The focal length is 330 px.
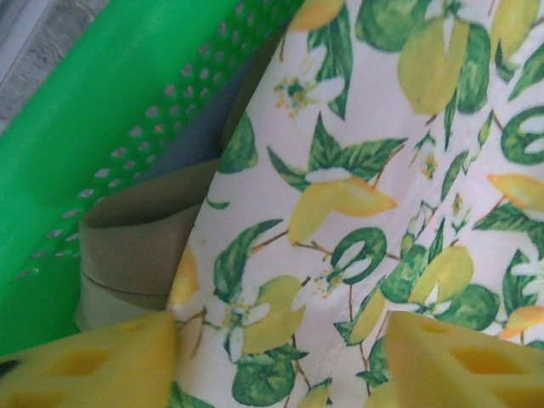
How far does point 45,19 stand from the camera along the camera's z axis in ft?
0.54

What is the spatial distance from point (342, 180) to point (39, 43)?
0.17 meters

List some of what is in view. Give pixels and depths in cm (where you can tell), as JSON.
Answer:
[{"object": "olive-khaki skirt", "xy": [136, 242]}, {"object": "green basket", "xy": [93, 110]}, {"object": "yellow-green floral skirt", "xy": [365, 195], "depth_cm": 9.0}]

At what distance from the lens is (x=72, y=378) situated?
5.9cm

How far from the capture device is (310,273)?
0.299ft

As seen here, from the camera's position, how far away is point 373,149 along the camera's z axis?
87 millimetres

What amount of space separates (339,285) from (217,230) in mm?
38

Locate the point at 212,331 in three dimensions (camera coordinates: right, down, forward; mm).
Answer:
(-17, 33, 87)

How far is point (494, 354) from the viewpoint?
68 millimetres

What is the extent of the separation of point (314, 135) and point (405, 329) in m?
0.05

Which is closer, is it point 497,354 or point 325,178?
point 497,354

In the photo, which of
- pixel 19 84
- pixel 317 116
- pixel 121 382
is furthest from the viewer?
pixel 19 84

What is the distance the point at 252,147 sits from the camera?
0.08m

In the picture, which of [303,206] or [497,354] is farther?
[303,206]

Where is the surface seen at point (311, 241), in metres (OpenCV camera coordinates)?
(0.010, 0.010, 0.090)

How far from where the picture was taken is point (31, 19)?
6.37 inches

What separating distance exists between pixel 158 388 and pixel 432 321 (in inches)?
2.67

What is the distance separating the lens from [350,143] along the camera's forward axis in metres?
0.09
